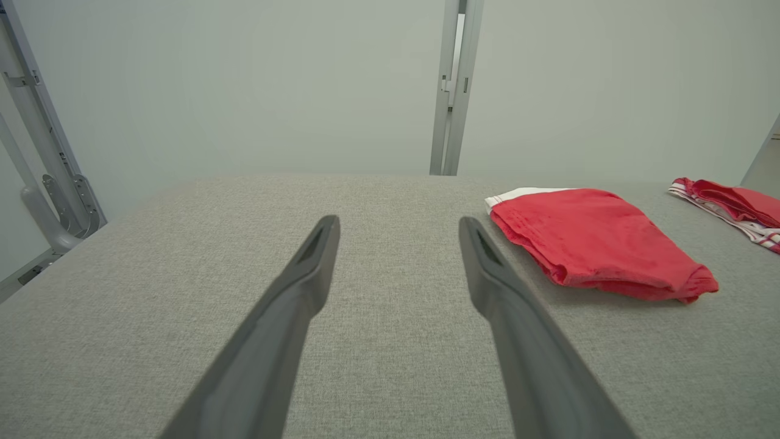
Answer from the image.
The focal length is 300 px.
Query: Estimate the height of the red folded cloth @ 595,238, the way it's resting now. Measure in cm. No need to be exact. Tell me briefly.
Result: Its top is 4 cm up.
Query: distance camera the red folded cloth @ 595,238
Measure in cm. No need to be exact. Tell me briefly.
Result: Its depth is about 27 cm.
